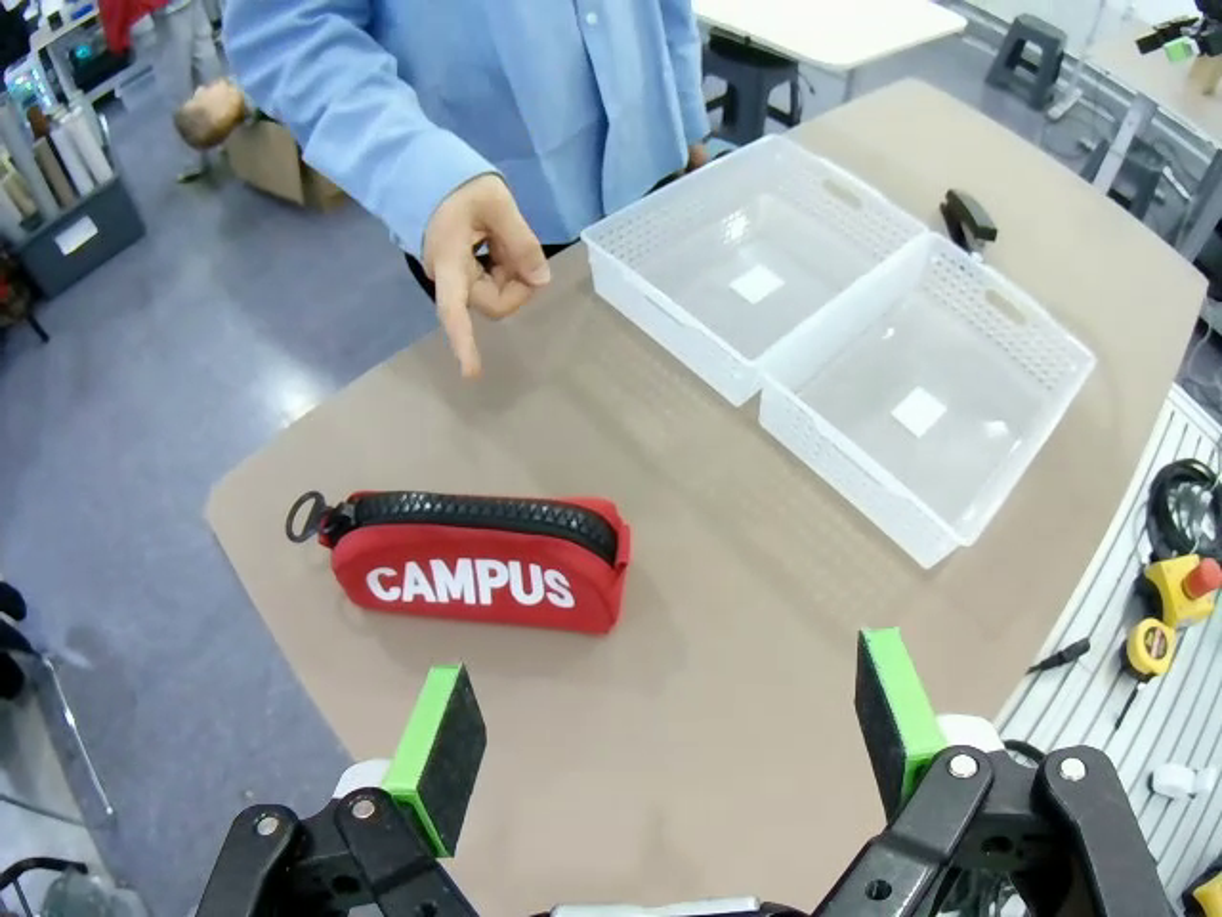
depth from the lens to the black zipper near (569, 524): 17.1 in
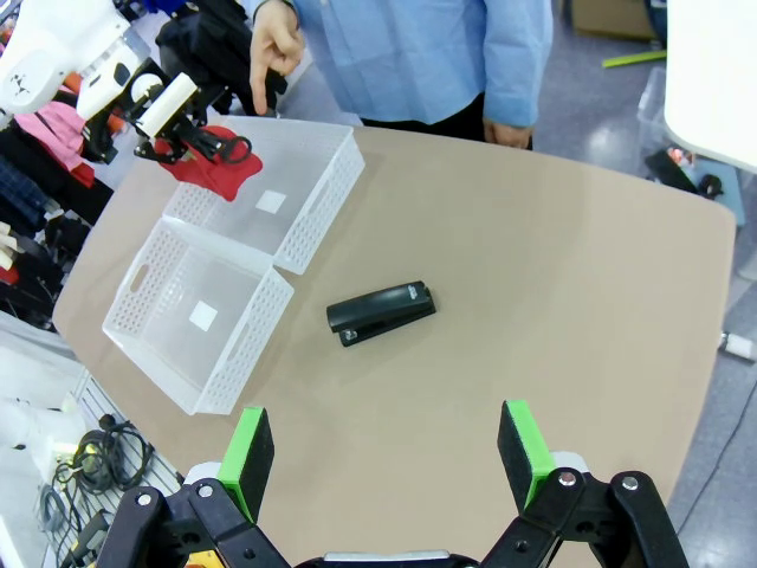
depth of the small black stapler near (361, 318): 18.3 in
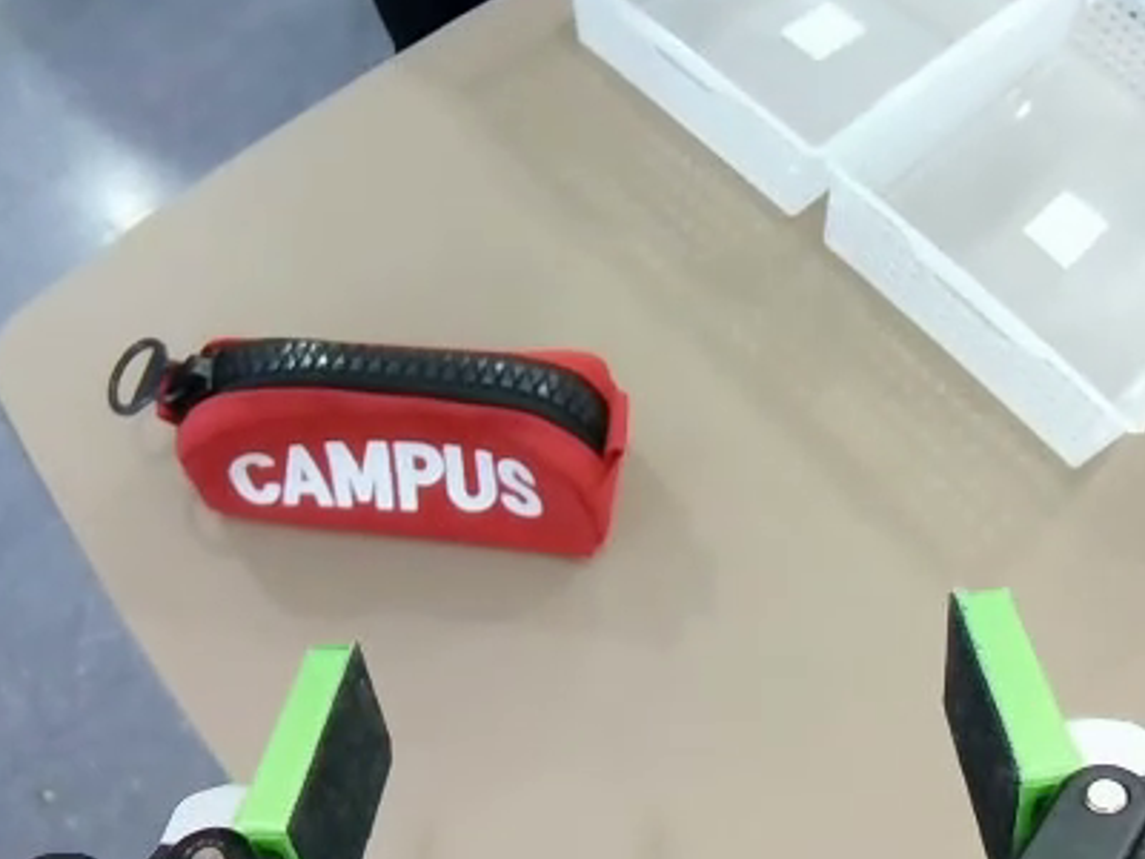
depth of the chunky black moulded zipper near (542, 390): 17.1 in
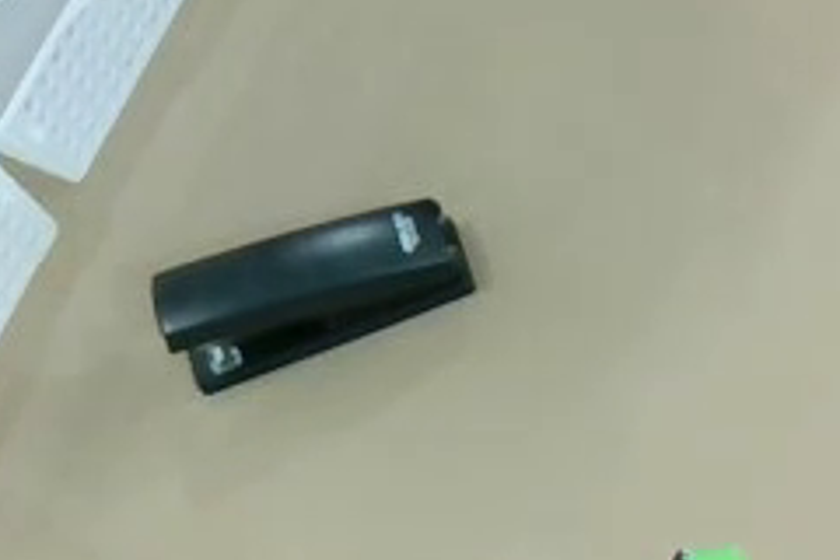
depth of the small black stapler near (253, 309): 18.3 in
